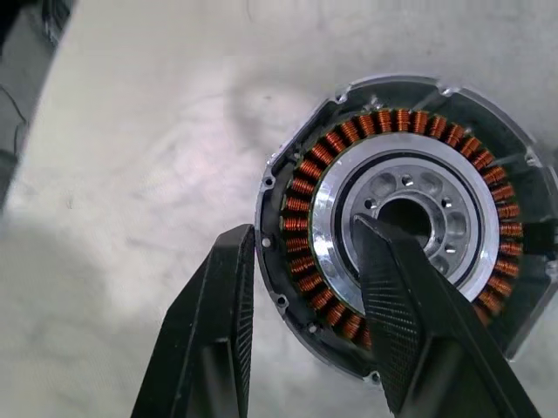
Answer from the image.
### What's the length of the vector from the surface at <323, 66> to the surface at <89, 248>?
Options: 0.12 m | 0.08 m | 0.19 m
0.12 m

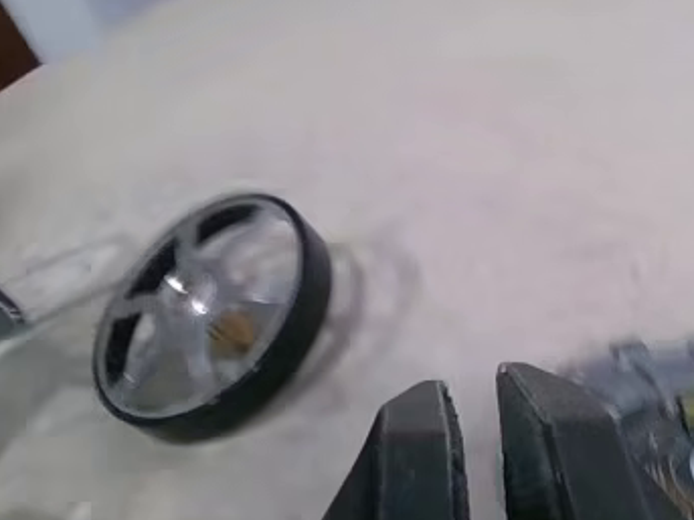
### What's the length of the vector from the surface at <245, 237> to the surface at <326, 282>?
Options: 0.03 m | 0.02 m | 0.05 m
0.05 m

